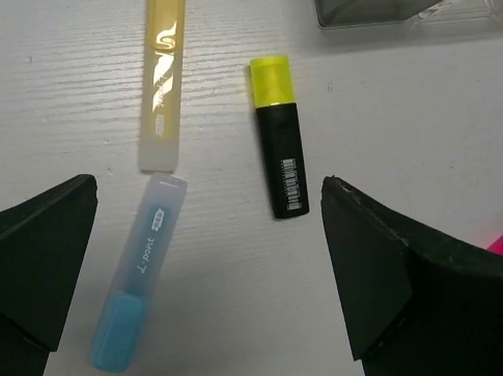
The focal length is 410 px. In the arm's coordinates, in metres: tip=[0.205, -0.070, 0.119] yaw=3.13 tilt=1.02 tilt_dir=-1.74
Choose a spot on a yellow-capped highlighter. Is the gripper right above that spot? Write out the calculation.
Yellow-capped highlighter: pixel (165, 22)
Spot straight below the gripper: (172, 185)
Gap right in the image ≈ -0.007 m
Gap up in the image ≈ 0.102 m
Image right, in the arm's axes = (cos(yaw), sin(yaw)) = (cos(3.13), sin(3.13)) = (-1.000, 0.012)
Image up, in the arm's axes = (-sin(yaw), cos(yaw)) = (-0.012, -1.000)
Move = gap right × image right + gap up × image up = -0.007 × (-1.000, 0.012) + 0.102 × (-0.012, -1.000) = (0.006, -0.102) m
Goal = tip + move = (0.205, -0.070) + (0.006, -0.102) = (0.211, -0.172) m
Distance to move = √(0.006² + (-0.102)²) = 0.102 m
Lined up (within 0.02 m)? 0.102 ≥ 0.02, so no
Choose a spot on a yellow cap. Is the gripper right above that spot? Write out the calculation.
Yellow cap: pixel (272, 76)
Spot straight below the gripper: (172, 185)
Gap right in the image ≈ 0.060 m
Gap up in the image ≈ 0.070 m
Image right, in the arm's axes = (cos(yaw), sin(yaw)) = (cos(3.13), sin(3.13)) = (-1.000, 0.012)
Image up, in the arm's axes = (-sin(yaw), cos(yaw)) = (-0.012, -1.000)
Move = gap right × image right + gap up × image up = 0.060 × (-1.000, 0.012) + 0.070 × (-0.012, -1.000) = (-0.061, -0.069) m
Goal = tip + move = (0.205, -0.070) + (-0.061, -0.069) = (0.144, -0.139) m
Distance to move = √((-0.061)² + (-0.069)²) = 0.092 m
Lined up (within 0.02 m)? 0.092 ≥ 0.02, so no
